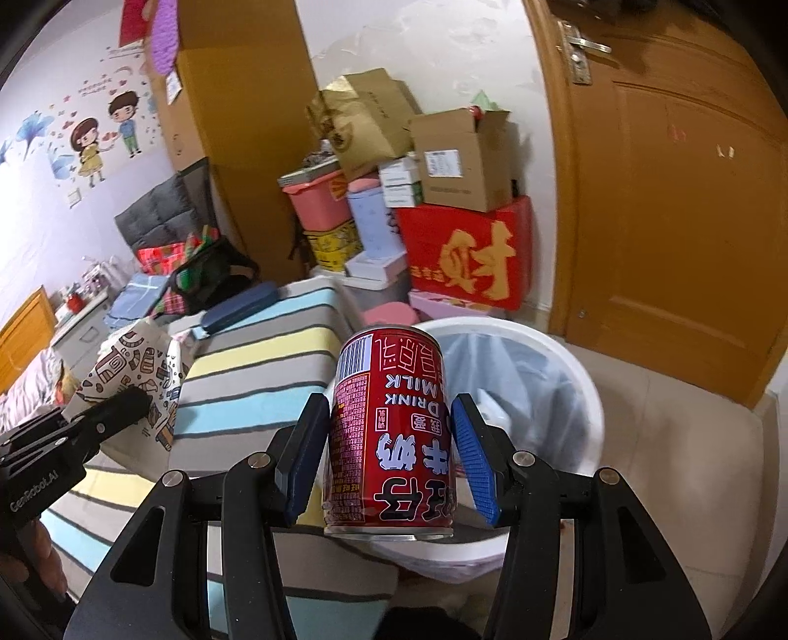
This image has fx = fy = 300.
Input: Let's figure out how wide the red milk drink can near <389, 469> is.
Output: roughly 1.7 in
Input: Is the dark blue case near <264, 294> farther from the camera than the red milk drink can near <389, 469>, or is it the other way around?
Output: the dark blue case
